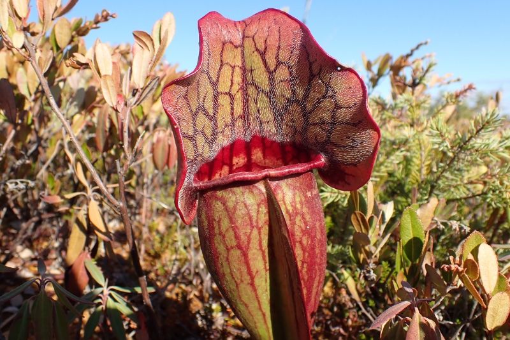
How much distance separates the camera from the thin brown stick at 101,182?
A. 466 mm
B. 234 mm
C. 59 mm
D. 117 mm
B
